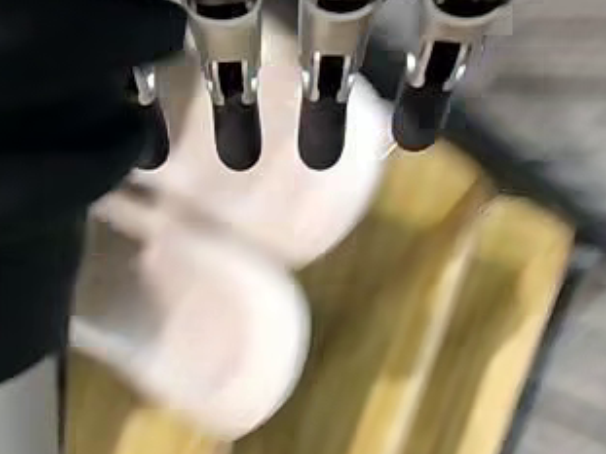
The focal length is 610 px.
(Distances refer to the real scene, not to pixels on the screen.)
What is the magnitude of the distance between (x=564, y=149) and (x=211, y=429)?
1.867 feet

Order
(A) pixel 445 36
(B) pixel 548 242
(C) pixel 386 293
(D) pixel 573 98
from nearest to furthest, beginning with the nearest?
(A) pixel 445 36 < (C) pixel 386 293 < (B) pixel 548 242 < (D) pixel 573 98

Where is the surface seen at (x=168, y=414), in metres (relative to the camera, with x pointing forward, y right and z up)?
(0.331, -0.075, -0.107)

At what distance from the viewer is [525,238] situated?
0.601 m

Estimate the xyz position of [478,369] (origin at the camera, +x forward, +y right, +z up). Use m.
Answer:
(0.595, 0.162, -0.135)

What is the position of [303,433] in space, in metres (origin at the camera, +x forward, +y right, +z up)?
(0.477, 0.001, -0.165)

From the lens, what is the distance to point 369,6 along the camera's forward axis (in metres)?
0.134

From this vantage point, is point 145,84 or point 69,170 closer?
point 69,170

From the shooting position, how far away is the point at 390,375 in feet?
1.476

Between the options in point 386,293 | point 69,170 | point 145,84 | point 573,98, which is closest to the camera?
point 69,170

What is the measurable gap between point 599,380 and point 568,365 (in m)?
0.030

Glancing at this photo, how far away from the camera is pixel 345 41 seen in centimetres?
14.4

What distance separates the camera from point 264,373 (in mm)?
261

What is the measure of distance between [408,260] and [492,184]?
0.250ft

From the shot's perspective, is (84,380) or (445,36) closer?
(445,36)

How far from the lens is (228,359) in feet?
0.895

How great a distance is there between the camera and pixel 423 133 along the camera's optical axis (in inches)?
6.99

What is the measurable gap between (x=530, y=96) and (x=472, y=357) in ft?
1.046

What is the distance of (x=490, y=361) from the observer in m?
0.591

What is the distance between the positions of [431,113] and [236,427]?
0.529 ft

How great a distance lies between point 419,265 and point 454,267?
0.077ft

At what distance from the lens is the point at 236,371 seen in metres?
0.267

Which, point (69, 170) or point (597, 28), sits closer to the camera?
point (69, 170)
